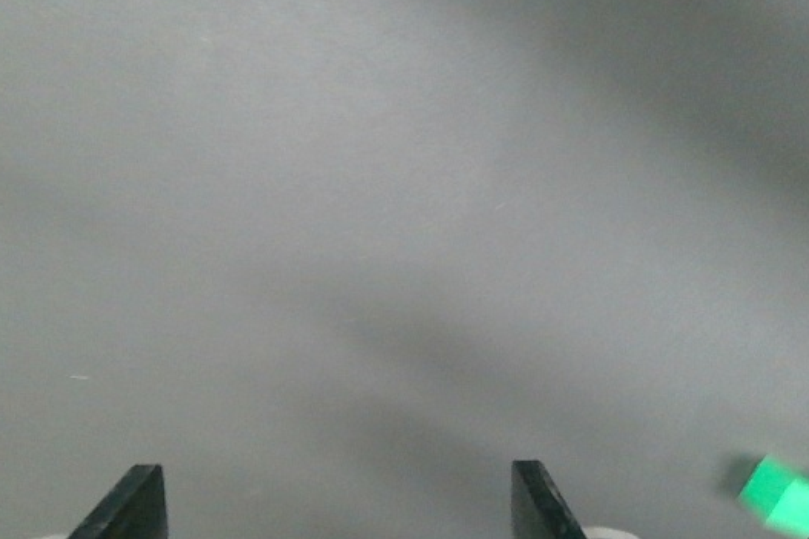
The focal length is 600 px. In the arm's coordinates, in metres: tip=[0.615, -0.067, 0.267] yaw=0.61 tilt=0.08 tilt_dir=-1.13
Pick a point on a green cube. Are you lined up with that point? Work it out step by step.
Green cube: pixel (789, 496)
Going straight down, the gripper lands at: (369, 297)
Gap right in the image ≈ 0.307 m
Gap up in the image ≈ -0.150 m
Image right, in the arm's axes = (cos(yaw), sin(yaw)) = (cos(0.61), sin(0.61)) = (0.820, 0.573)
Image up, in the arm's axes = (-sin(yaw), cos(yaw)) = (-0.573, 0.820)
Move = gap right × image right + gap up × image up = 0.307 × (0.820, 0.573) + (-0.150) × (-0.573, 0.820) = (0.338, 0.053) m
Target = tip + move = (0.615, -0.067) + (0.338, 0.053) = (0.953, -0.014) m
Length of the move = √(0.338² + 0.053²) = 0.342 m
Lined up (within 0.02 m)? 0.342 ≥ 0.02, so no
